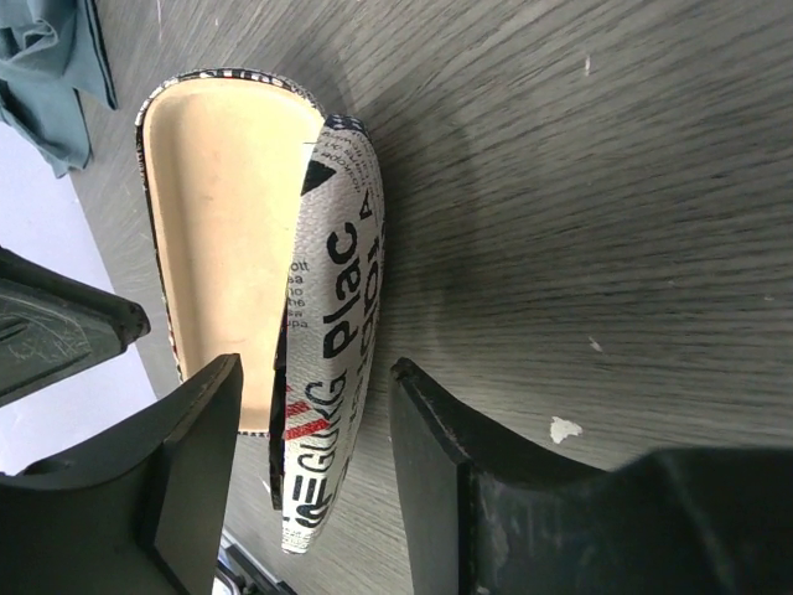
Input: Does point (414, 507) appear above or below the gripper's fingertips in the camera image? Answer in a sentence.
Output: Point (414, 507) appears below the gripper's fingertips in the camera image.
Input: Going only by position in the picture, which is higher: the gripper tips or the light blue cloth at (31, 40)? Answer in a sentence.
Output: The light blue cloth at (31, 40) is higher in the picture.
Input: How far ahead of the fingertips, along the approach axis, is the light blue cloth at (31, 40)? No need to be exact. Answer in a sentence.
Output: Moving straight along its axis, the tool tip reaches the level of the light blue cloth after 281 mm.
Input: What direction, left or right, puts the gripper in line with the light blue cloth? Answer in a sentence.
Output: To line up with the light blue cloth, the gripper must shift left.
